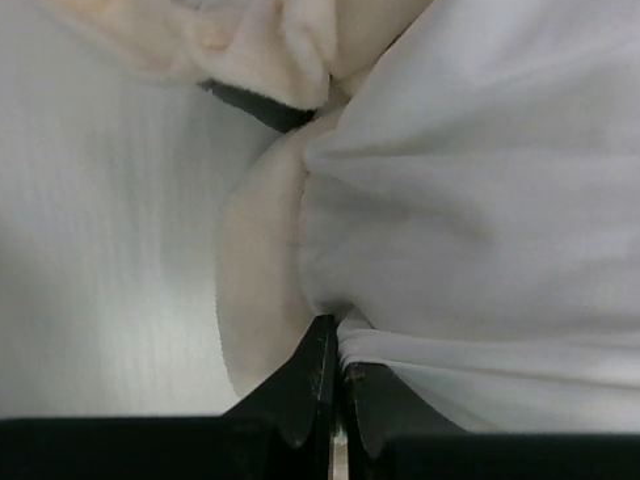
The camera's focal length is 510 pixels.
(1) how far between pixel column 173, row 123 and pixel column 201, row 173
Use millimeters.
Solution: 19
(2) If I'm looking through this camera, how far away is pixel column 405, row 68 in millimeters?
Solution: 129
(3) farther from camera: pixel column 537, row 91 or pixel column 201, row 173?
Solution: pixel column 201, row 173
